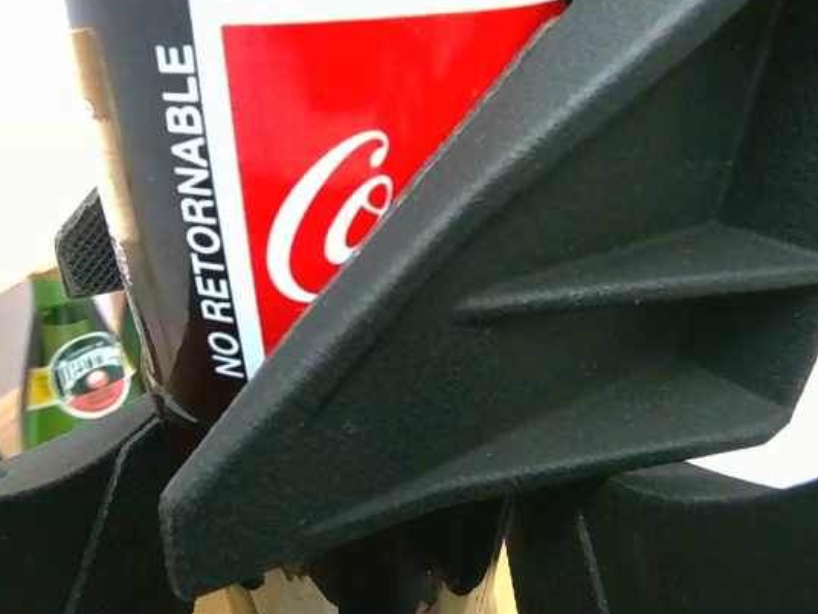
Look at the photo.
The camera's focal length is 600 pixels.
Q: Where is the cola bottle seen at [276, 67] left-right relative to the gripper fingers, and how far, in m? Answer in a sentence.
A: For the fingers to line up with the cola bottle seen at [276, 67], the hand should shift 0.003 m to the left.
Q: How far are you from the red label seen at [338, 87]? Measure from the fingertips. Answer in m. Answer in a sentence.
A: Distance from the claw tips to the red label seen at [338, 87] is estimated at 0.100 m.
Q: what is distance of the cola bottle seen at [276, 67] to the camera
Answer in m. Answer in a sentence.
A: The range from the camera to the cola bottle seen at [276, 67] is 0.055 m.
